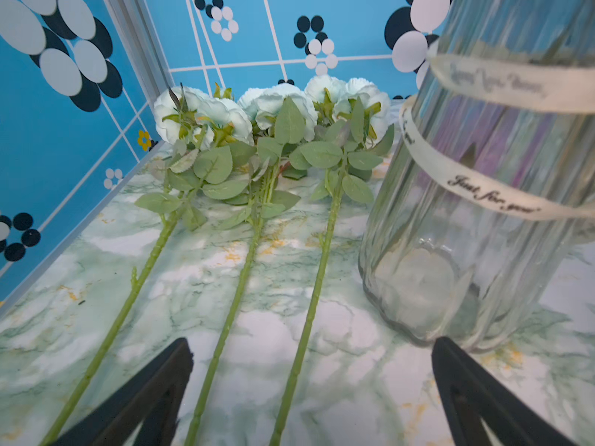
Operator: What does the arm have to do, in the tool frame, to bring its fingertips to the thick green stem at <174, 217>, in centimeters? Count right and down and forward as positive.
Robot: [-12.1, 2.1, 13.8]
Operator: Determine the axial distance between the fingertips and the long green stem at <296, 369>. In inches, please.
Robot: 1.4
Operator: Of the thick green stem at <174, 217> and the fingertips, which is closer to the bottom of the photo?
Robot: The fingertips.
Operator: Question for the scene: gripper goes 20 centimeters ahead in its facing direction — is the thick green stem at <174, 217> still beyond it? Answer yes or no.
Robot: No.
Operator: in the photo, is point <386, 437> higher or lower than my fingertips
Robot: Lower.
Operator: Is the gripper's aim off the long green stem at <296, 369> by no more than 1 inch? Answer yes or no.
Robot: No.
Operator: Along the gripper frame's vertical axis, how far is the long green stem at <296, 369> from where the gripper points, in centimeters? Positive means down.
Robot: 6.7
